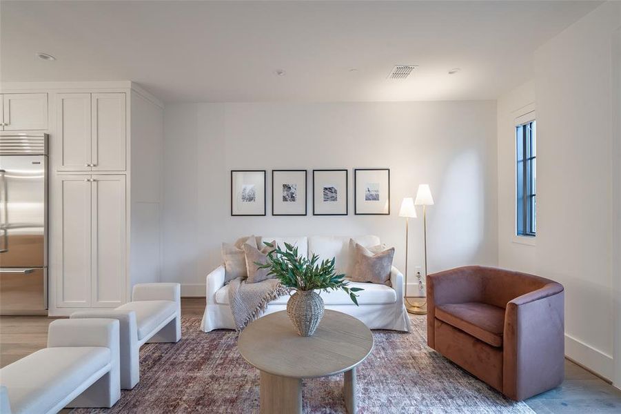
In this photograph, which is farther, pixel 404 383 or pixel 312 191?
pixel 312 191

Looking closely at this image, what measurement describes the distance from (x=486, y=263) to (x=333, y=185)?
2.49 m

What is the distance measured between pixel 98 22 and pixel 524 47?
12.5 ft

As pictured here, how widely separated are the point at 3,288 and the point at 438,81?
224 inches

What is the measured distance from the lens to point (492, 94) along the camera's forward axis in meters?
3.70

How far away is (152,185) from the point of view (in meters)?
3.69

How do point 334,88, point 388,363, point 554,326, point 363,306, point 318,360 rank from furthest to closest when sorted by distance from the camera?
point 334,88
point 363,306
point 388,363
point 554,326
point 318,360

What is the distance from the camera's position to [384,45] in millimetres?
2498

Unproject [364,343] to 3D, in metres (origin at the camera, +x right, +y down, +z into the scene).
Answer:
(0.34, 0.85, 1.67)

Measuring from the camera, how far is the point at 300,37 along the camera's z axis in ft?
7.80

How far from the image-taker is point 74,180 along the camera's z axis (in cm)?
326

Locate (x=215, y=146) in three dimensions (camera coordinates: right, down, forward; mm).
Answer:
(-1383, -877, 3932)

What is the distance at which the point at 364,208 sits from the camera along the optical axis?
154 inches

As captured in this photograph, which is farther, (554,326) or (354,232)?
(354,232)

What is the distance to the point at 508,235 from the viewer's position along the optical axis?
12.2 ft

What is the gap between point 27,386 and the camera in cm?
132

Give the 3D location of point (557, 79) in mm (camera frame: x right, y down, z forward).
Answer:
(2262, -1166, 2479)

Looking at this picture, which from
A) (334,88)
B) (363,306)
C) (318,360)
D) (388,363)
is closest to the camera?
(318,360)

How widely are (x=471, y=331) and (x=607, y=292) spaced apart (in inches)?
43.2

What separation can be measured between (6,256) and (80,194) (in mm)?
1079

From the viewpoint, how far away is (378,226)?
391 centimetres

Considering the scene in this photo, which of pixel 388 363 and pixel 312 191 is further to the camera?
pixel 312 191

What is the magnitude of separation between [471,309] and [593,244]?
1080 mm
